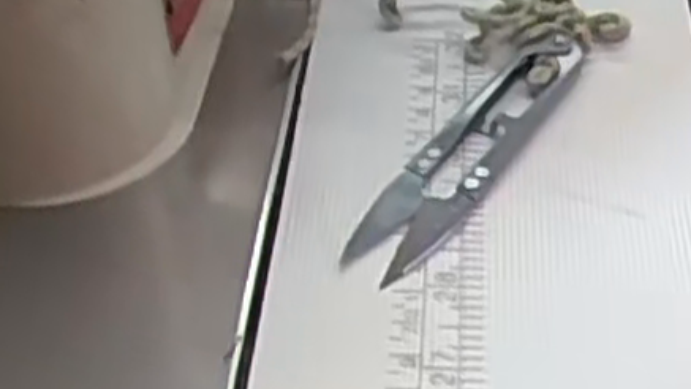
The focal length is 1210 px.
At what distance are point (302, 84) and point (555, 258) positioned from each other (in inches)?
3.82

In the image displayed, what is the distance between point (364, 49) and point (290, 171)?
62 mm

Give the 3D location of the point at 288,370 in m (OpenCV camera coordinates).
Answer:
(-0.013, 0.041, 0.283)

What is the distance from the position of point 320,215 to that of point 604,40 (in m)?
0.108

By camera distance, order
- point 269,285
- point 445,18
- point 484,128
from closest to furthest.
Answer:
point 269,285 → point 484,128 → point 445,18

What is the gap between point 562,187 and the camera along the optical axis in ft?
1.046

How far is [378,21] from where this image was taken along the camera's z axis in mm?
381

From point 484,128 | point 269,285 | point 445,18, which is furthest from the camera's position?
point 445,18

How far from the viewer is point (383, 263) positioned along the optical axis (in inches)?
11.99

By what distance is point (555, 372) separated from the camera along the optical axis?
0.916 ft

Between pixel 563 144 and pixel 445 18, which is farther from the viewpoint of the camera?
pixel 445 18

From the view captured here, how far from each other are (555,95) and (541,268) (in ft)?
0.209

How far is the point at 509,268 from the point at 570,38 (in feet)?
0.294

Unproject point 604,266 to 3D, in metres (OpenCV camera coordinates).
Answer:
(0.066, 0.018, 0.303)

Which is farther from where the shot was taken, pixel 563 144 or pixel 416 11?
pixel 416 11

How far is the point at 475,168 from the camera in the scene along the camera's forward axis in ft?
1.052

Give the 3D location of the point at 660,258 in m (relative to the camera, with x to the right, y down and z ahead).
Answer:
(0.080, 0.016, 0.303)

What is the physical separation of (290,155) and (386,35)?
6.4cm

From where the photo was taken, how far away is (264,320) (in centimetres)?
29.5

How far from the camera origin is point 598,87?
351 millimetres

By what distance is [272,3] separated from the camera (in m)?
0.391

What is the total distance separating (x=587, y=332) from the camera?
28.8 cm

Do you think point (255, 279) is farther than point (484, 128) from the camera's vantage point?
No
